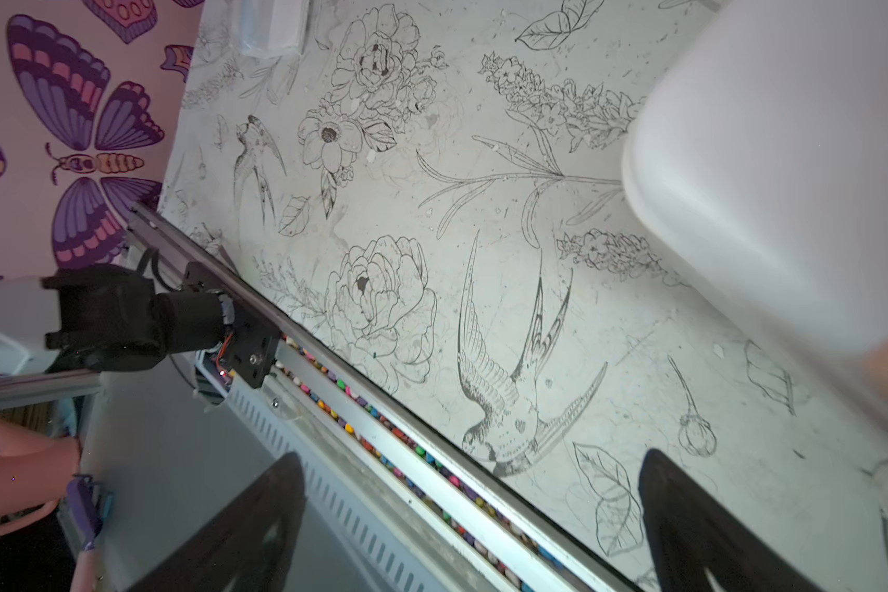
What's the approach-axis offset to the frame rail near [388, 432] from the fingertips (cm)? Just the number. 16.0
In this wrist-cam shot, is the frame rail near [388, 432] on the left or the right side of the fingers? left
